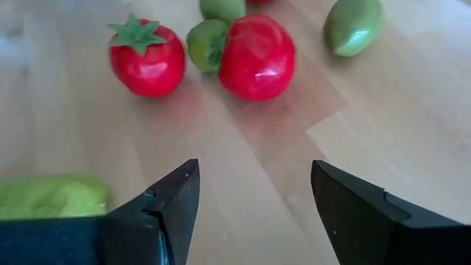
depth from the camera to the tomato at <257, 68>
18.0 cm
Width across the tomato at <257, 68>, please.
5.7 cm
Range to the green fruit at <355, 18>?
20.4 cm
